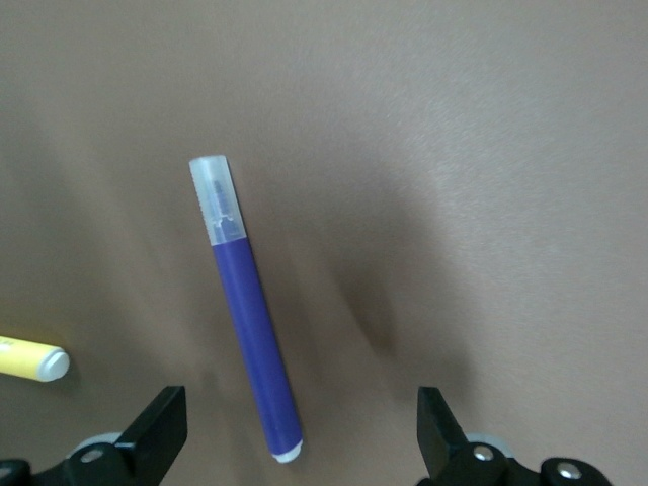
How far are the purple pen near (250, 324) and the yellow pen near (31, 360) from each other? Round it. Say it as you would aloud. Eleven centimetres.
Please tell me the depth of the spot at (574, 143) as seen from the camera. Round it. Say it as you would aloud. Fourteen centimetres.
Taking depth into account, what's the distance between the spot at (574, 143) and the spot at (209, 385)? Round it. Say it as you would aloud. Eighteen centimetres.
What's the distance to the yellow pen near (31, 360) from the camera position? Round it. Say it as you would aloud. Eighteen centimetres.
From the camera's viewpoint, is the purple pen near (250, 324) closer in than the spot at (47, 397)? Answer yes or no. Yes.
